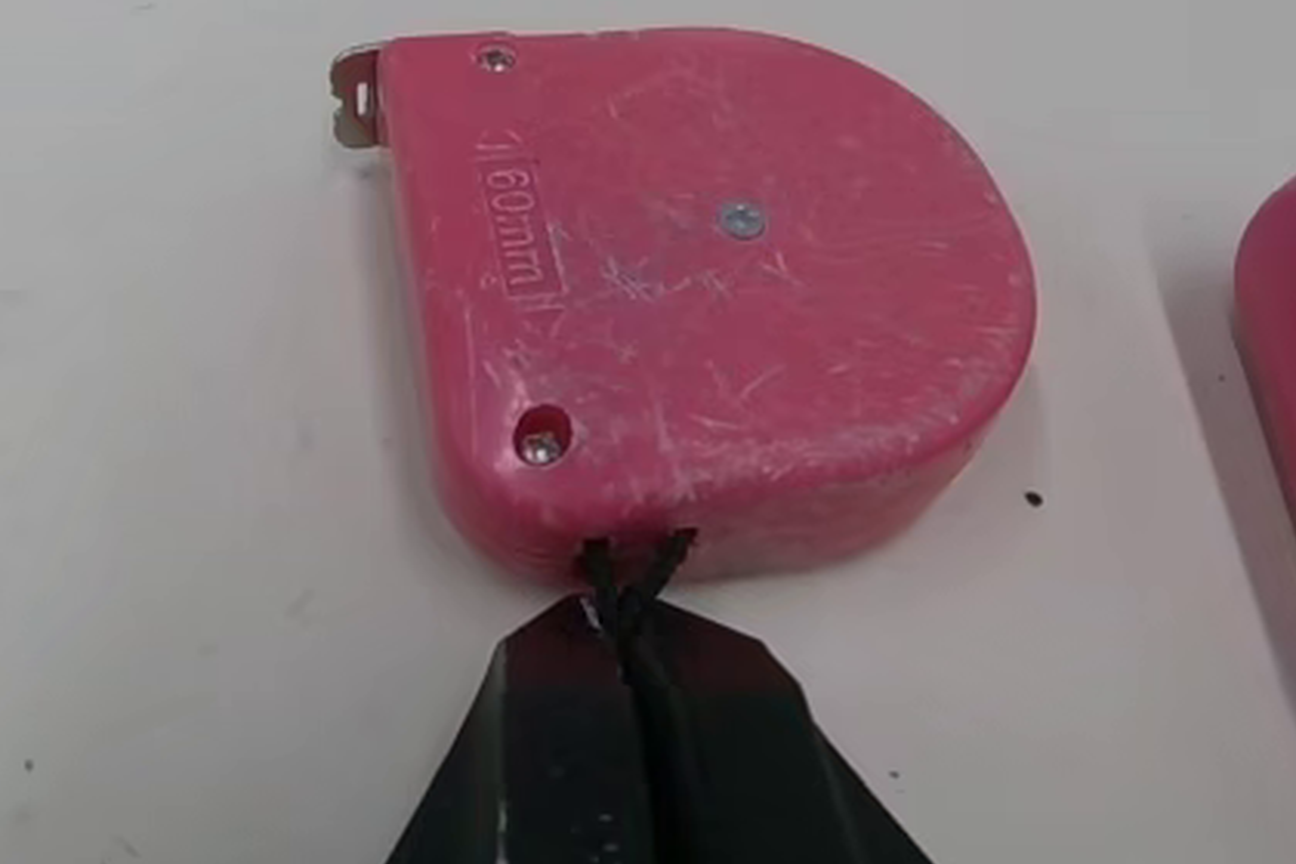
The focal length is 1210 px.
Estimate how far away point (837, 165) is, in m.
0.111
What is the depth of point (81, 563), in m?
0.107
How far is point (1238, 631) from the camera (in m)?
0.113
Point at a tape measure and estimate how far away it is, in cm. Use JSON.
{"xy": [723, 337], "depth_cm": 9.9}
